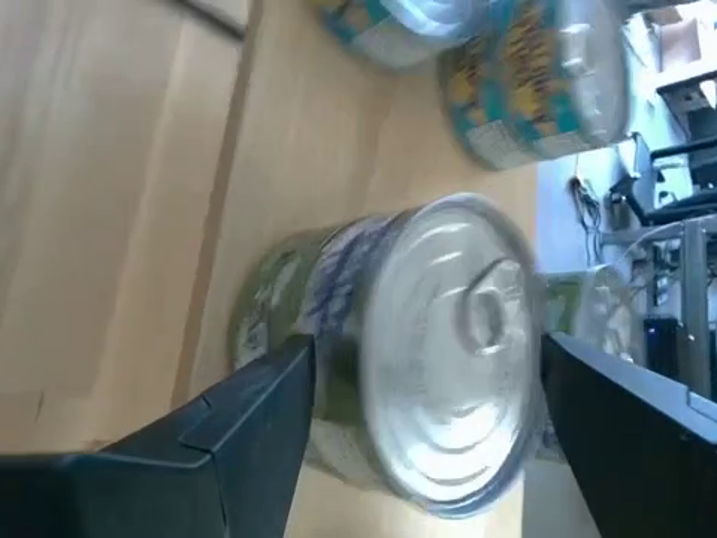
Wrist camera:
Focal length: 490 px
The depth of the surface at (67, 305) is 10.0 in.
The additional distance from the camera to the surface at (544, 493), beyond the surface at (188, 372), is 81.3 in.
Depth-wise, of the surface at (480, 178) and the surface at (659, 109), the nearer is the surface at (480, 178).
The camera sees the surface at (35, 437) at a depth of 9.4 in.
In this image, the depth of the surface at (224, 229) is roughly 6.1 in.
Measured in 3D, the distance from the surface at (659, 109) to the surface at (188, 372) is 190.8 in.
